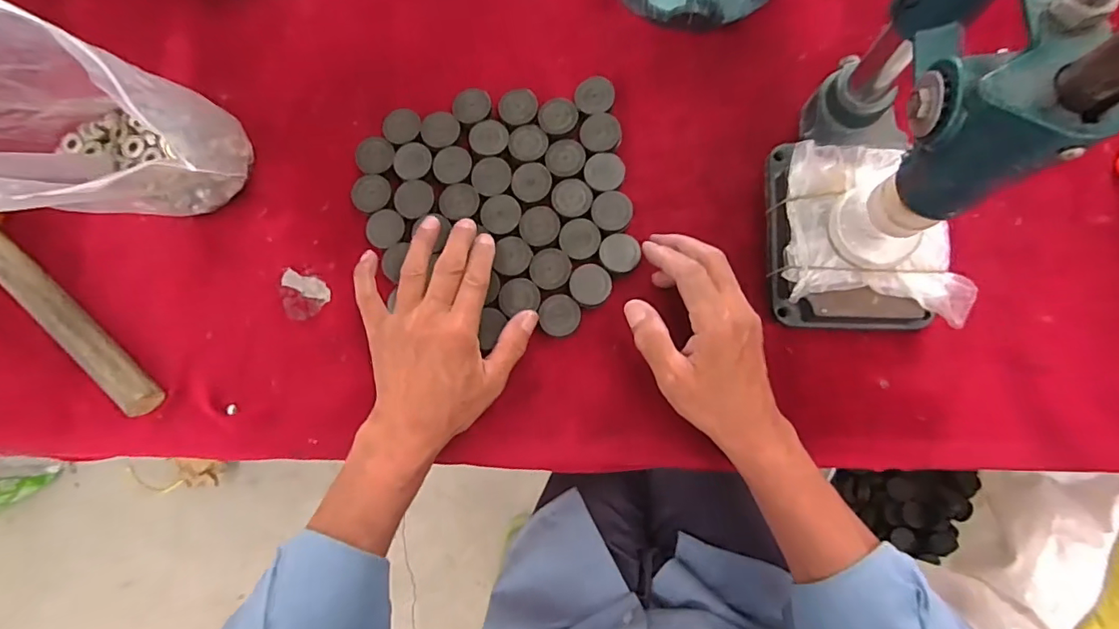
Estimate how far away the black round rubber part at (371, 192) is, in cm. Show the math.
Edge pixels: (350, 193), (392, 193)
Real size ~ 3.6 cm
Size in the image = 392 - 350 = 42 px
Focal length ~ 510 px
Distance = focal length * real size / size in the image = 510 * 3.6 / 42 = 43.7 cm
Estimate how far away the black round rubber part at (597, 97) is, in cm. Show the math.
Edge pixels: (573, 95), (615, 95)
Real size ~ 3.5 cm
Size in the image = 615 - 573 = 42 px
Distance = focal length * real size / size in the image = 510 * 3.5 / 42 = 42.5 cm
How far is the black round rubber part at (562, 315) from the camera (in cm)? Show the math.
Edge pixels: (559, 294), (559, 337)
Real size ~ 3.5 cm
Size in the image = 337 - 294 = 43 px
Distance = focal length * real size / size in the image = 510 * 3.5 / 43 = 41.5 cm
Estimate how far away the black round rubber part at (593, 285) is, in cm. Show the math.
Edge pixels: (589, 263), (589, 307)
Real size ~ 3.5 cm
Size in the image = 307 - 263 = 44 px
Distance = focal length * real size / size in the image = 510 * 3.5 / 44 = 40.6 cm
